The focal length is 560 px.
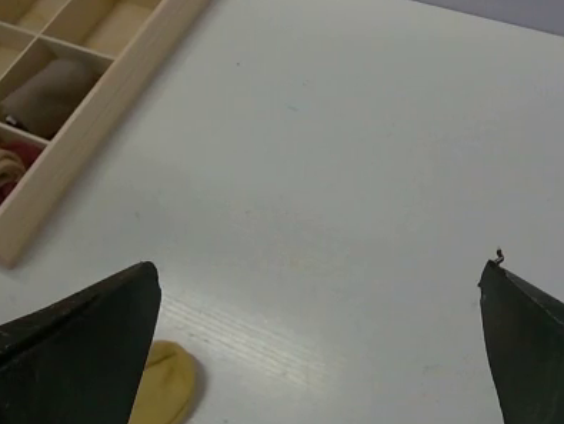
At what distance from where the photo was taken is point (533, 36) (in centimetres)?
53.8

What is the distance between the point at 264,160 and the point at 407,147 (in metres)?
0.135

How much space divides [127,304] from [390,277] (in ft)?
1.148

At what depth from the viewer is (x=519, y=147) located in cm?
48.4

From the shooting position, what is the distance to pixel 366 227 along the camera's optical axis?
1.585ft

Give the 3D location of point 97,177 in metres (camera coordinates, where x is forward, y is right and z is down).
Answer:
(0.574, -0.181, -0.034)

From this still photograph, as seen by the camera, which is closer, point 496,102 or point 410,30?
point 496,102

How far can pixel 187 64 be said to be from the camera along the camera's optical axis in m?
0.620

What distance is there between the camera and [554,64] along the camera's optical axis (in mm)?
516

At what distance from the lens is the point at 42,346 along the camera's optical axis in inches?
3.83

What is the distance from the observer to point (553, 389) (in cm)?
9.5

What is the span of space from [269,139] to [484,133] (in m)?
0.204

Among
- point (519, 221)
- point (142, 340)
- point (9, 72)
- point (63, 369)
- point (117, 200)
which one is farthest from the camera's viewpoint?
point (9, 72)

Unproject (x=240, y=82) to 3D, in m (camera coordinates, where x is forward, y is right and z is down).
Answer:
(0.591, -0.042, -0.135)

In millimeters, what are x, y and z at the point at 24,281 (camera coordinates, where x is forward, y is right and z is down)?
(536, -234, 64)

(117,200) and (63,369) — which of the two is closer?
(63,369)

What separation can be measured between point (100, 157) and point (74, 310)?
499 mm

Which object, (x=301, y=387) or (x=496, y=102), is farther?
(x=496, y=102)

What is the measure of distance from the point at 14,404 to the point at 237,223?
1.395ft

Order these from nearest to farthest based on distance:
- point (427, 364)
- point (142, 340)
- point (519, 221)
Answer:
point (142, 340), point (427, 364), point (519, 221)

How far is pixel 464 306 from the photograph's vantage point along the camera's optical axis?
0.433 metres

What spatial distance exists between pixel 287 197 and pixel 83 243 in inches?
7.71

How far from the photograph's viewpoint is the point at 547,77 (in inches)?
20.13
